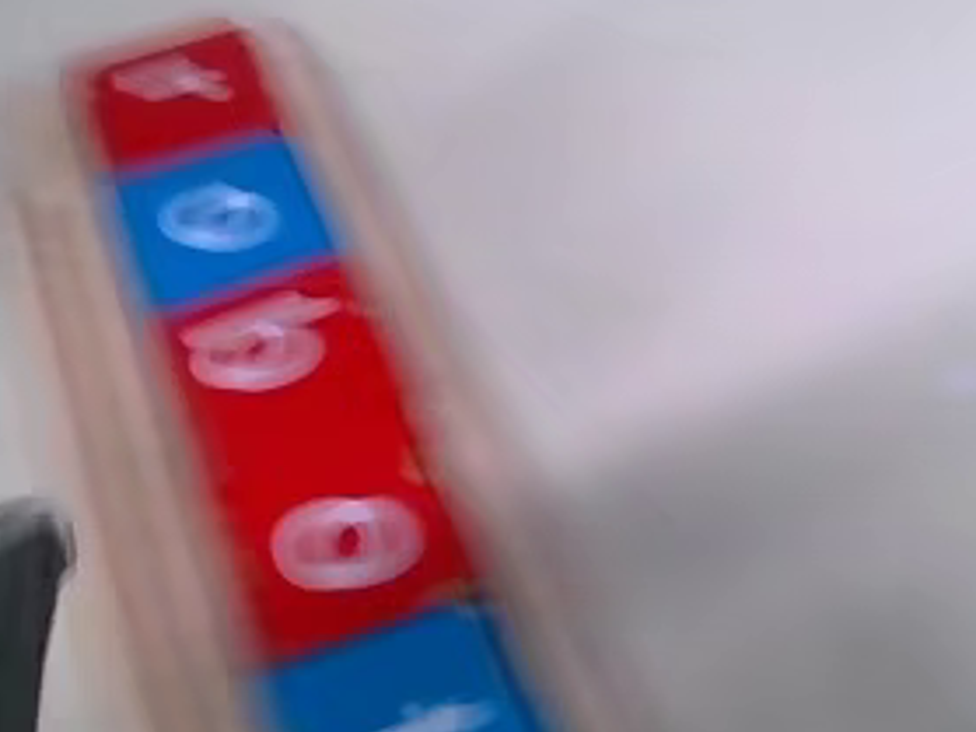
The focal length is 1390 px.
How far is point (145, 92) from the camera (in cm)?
23.4
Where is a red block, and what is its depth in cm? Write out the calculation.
Position in the image: (176, 99)
Endpoints: (86, 124), (262, 77)
Apparent span = √((262 - 86)² + (124 - 77)²) = 182 px
Physical span ≈ 3.1 cm
Depth = focal length · physical span / apparent span = 1390 · 3.1 / 182 = 23.7 cm
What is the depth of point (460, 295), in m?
0.213
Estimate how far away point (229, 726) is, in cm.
17.2
